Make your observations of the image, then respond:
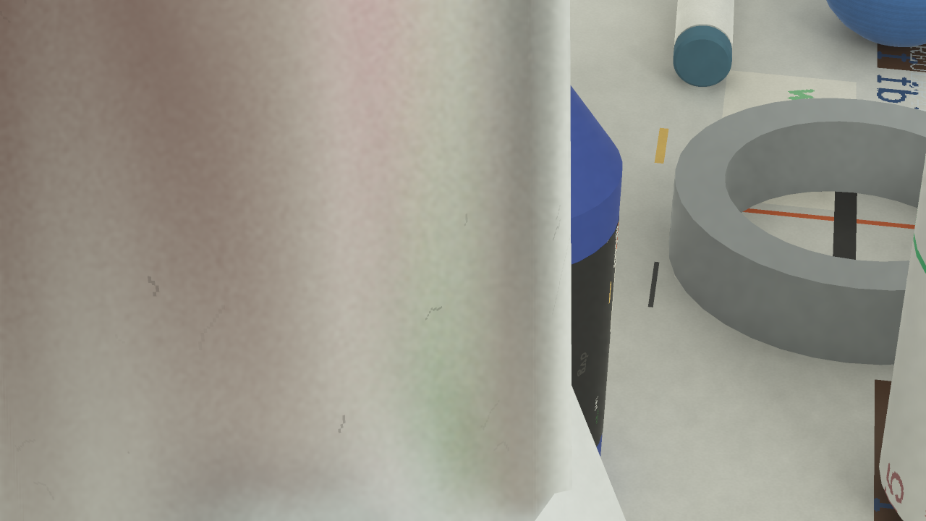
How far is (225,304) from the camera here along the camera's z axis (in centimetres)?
28.5

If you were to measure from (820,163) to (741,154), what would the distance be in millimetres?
32

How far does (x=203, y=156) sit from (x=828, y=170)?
506mm

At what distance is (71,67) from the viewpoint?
10.68 inches

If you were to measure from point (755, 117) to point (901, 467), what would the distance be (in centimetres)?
16.2

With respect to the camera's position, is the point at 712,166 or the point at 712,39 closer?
the point at 712,166

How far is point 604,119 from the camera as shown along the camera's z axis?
0.80m

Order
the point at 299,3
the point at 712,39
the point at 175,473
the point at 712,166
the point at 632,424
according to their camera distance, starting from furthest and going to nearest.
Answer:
the point at 712,39 → the point at 712,166 → the point at 632,424 → the point at 175,473 → the point at 299,3

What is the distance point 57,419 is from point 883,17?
556 millimetres

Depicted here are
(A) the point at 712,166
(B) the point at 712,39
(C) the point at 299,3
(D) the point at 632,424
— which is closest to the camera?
(C) the point at 299,3

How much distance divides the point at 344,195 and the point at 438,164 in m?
0.01

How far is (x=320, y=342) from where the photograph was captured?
0.29m

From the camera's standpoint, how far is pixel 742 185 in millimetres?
748

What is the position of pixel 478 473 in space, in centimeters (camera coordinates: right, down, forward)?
(0.2, 2.6, 31.4)

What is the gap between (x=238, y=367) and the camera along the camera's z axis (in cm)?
29.0

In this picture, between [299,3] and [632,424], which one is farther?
[632,424]

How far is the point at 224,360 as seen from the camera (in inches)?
11.41

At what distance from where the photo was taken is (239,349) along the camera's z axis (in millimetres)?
289

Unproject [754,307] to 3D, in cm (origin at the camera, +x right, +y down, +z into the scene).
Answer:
(7.9, 1.3, 69.4)

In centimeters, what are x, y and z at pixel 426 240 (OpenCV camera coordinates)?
(-0.4, -0.2, 28.9)

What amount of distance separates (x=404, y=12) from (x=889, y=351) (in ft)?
1.43

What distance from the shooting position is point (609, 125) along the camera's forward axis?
795 millimetres
